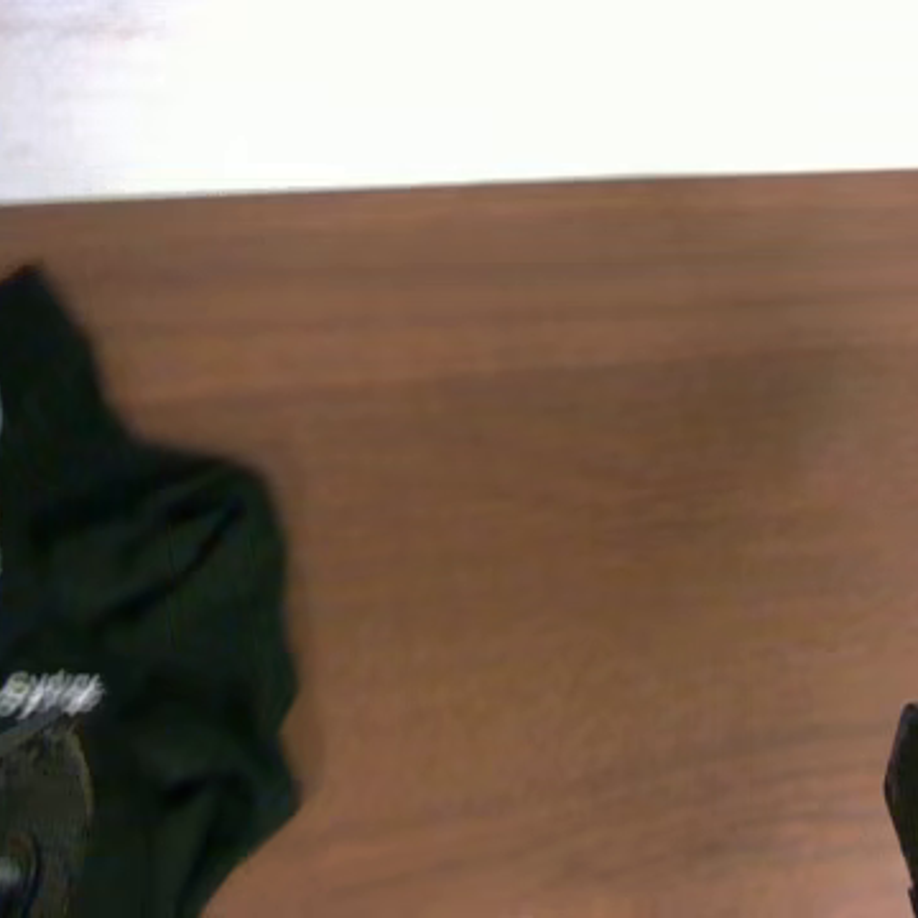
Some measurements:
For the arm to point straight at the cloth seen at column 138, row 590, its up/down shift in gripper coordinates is 6.0 in down.
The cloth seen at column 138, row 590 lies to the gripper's left.
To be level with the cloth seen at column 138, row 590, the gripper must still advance 9.8 in.
